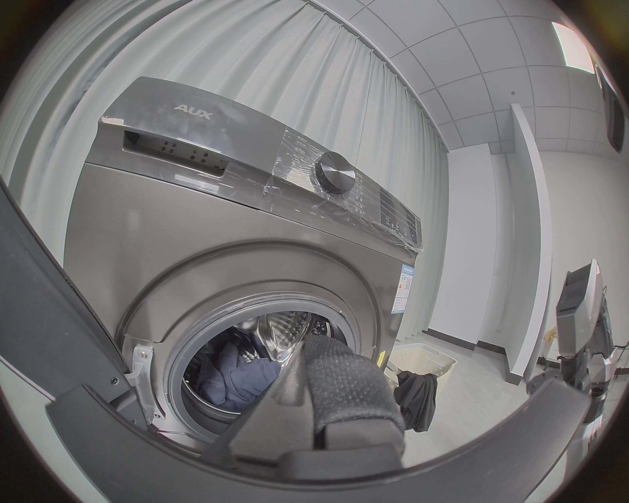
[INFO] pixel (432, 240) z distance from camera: 174cm
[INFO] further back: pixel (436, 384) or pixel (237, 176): Pixel (436, 384)
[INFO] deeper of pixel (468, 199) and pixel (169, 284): Pixel (468, 199)
